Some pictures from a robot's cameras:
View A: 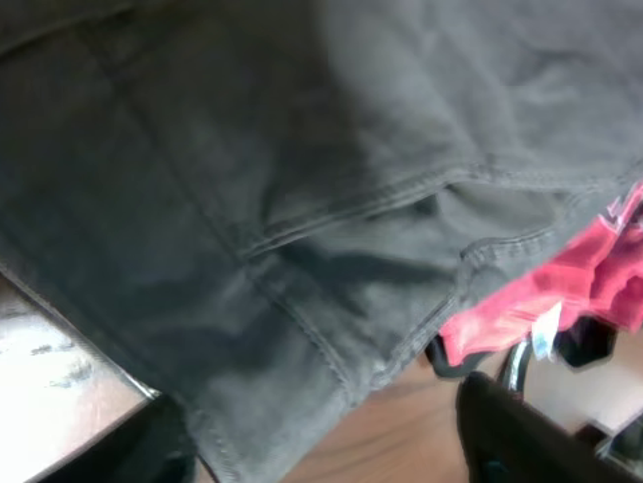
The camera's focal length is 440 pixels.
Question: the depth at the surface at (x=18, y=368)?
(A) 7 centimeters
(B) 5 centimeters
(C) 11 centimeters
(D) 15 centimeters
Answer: C

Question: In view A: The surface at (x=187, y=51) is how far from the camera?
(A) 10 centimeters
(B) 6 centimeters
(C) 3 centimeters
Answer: A

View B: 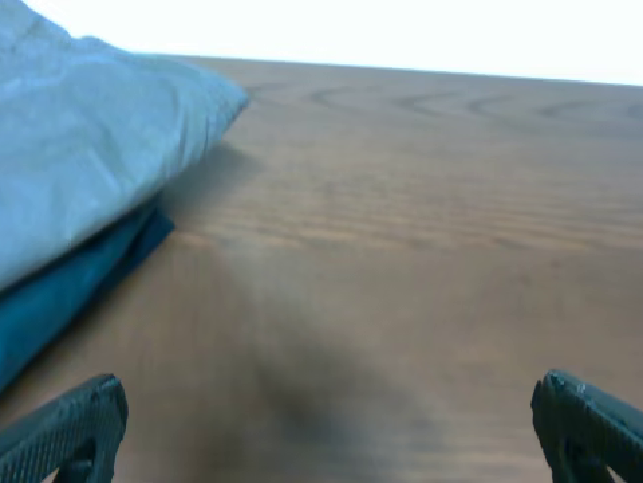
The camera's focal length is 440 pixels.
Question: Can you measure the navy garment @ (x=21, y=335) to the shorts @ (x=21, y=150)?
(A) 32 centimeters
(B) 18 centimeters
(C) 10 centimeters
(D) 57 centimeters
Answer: C

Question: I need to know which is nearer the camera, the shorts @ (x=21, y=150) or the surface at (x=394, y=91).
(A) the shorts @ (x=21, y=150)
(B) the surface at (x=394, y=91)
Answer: A

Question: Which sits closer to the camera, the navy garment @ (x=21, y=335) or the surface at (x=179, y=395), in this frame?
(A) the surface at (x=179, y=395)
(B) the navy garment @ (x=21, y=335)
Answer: B

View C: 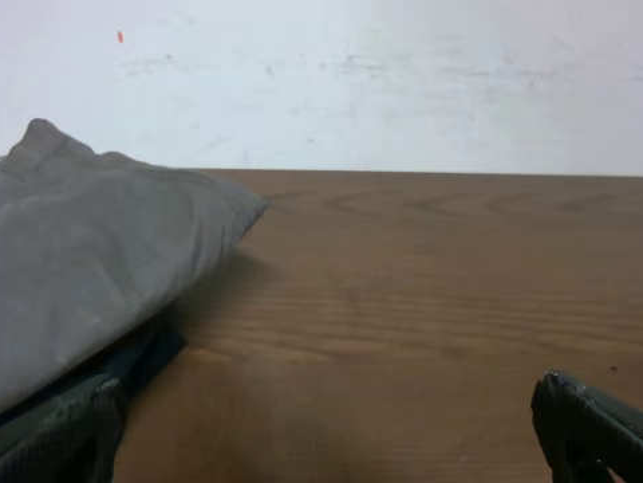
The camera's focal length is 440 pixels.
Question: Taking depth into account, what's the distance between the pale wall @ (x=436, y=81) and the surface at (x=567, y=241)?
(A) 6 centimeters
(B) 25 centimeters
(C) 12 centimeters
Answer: B

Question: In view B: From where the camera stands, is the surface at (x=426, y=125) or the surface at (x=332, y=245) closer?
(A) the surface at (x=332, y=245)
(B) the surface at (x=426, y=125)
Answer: A

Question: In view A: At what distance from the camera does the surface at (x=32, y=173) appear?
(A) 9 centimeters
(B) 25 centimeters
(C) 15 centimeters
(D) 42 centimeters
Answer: A

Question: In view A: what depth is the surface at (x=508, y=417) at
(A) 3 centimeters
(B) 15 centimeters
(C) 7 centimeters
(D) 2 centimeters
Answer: C

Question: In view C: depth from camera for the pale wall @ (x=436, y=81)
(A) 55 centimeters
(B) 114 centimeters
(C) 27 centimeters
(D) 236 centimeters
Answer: A

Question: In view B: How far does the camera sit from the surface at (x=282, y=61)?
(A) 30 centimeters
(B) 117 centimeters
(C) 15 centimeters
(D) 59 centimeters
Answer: D

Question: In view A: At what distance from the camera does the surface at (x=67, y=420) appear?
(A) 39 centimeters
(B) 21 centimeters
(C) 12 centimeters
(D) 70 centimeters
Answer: C

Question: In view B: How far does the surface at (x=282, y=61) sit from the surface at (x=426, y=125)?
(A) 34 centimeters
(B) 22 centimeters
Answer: B

